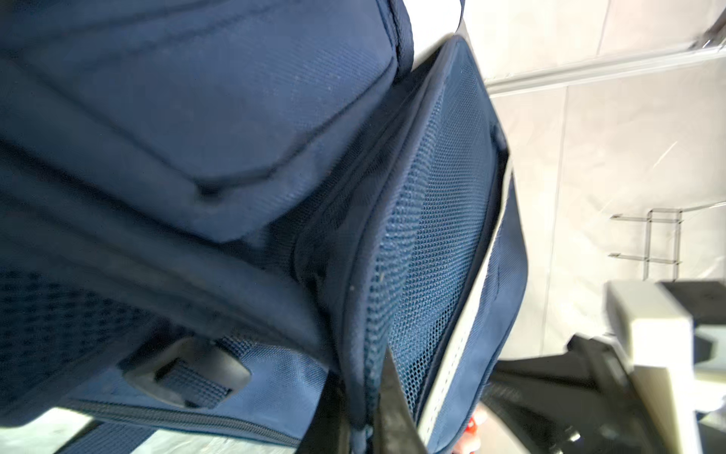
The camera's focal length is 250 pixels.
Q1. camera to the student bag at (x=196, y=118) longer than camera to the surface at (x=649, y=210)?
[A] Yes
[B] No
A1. [B] No

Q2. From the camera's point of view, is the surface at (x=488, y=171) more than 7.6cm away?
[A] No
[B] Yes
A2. [B] Yes

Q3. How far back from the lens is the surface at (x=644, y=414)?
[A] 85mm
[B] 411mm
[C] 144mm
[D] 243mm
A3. [C] 144mm

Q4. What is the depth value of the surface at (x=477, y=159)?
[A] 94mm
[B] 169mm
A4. [B] 169mm

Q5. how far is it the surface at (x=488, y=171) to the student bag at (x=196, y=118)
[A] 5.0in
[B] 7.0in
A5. [B] 7.0in

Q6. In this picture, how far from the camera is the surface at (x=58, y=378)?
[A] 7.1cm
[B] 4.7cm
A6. [A] 7.1cm

